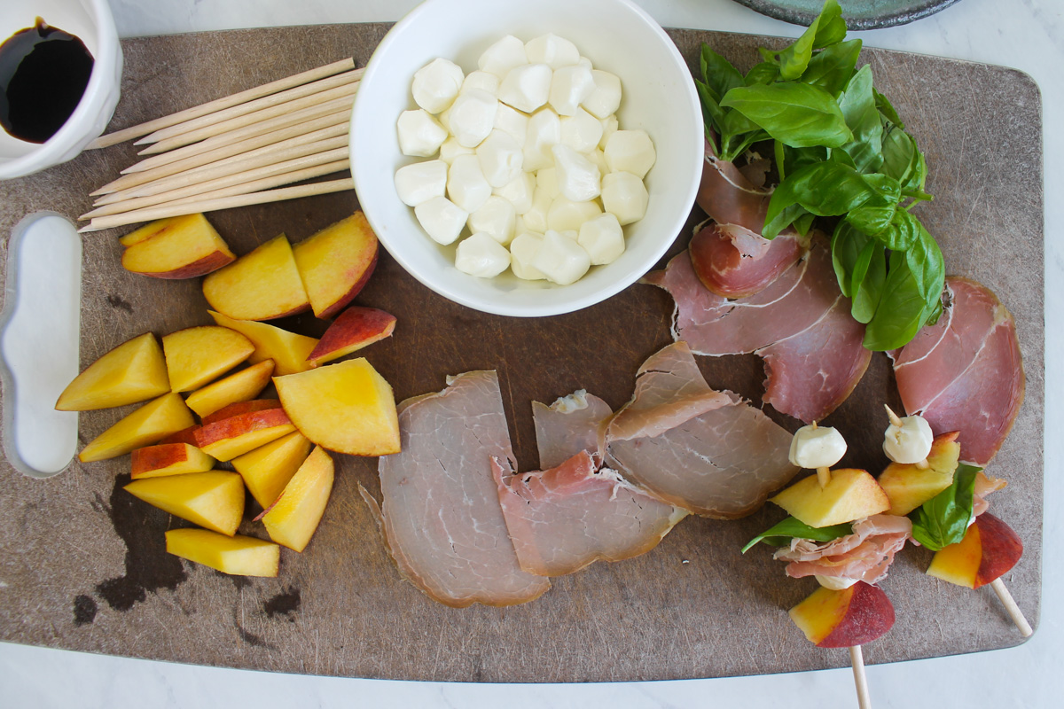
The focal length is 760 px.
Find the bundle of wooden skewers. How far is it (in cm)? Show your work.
Location: (234, 150)
Opposite edges: (81, 216), (353, 101)
Apparent size = sqrt((353 - 81)^2 + (216 - 101)^2) = 295 px
True size: about 12.7 cm
Distance = focal length * true size / apparent size = 760 * 12.7 / 295 = 32.7 cm
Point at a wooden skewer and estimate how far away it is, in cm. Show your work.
Location: (218, 203)
Opposite edges: (78, 230), (352, 182)
Apparent size = sqrt((352 - 78)^2 + (230 - 182)^2) = 278 px
True size: about 12.0 cm
Distance = focal length * true size / apparent size = 760 * 12.0 / 278 = 32.8 cm
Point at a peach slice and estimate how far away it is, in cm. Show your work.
Location: (342, 407)
Opposite edges: (273, 378), (398, 431)
Apparent size = sqrt((398 - 273)^2 + (431 - 378)^2) = 136 px
True size: about 5.7 cm
Distance = focal length * true size / apparent size = 760 * 5.7 / 136 = 31.9 cm
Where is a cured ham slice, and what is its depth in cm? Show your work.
Location: (453, 497)
Opposite edges: (449, 378), (464, 606)
Apparent size = sqrt((464 - 449)^2 + (606 - 378)^2) = 228 px
True size: about 10.2 cm
Distance = focal length * true size / apparent size = 760 * 10.2 / 228 = 34.0 cm
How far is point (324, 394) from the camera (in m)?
0.321
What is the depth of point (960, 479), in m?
0.316
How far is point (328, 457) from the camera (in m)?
0.335
